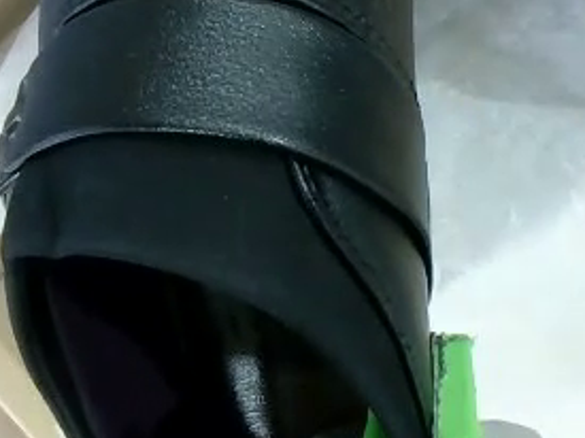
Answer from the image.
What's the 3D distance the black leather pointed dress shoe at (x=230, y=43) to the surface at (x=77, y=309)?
~0.052m.
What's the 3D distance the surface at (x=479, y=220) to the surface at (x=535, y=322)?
~0.061m.
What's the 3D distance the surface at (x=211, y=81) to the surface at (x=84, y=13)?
~0.025m.
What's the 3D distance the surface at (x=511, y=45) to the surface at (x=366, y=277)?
~0.233m.
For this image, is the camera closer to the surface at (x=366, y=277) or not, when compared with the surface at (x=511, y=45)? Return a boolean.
True
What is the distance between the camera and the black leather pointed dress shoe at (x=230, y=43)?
~0.097m.
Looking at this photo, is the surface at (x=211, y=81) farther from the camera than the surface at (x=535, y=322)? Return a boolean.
False
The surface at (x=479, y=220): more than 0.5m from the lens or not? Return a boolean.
False
